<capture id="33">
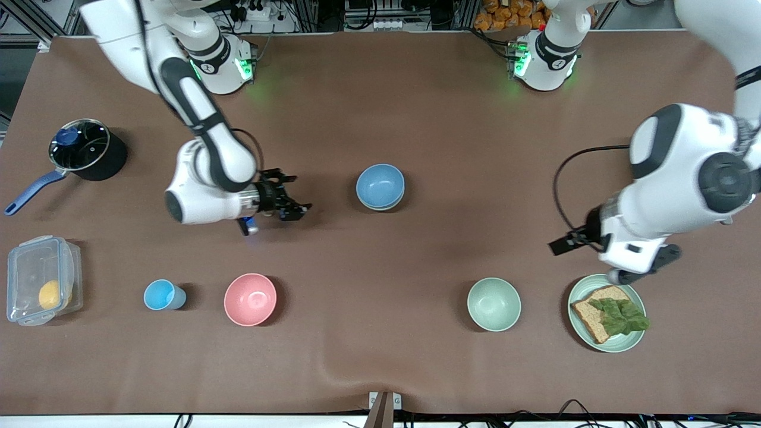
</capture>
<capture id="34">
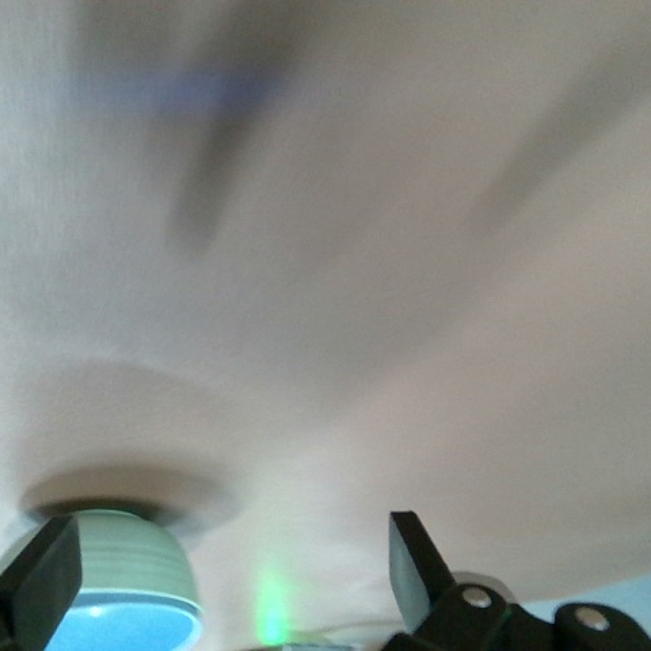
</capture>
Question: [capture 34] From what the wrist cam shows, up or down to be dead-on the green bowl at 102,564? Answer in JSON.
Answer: {"estimate": "down"}

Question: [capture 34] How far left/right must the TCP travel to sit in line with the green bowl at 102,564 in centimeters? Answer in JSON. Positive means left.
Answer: {"left_cm": 8.3}

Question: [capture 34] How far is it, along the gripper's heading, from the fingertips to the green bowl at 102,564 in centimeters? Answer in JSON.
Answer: {"estimate_cm": 12.0}

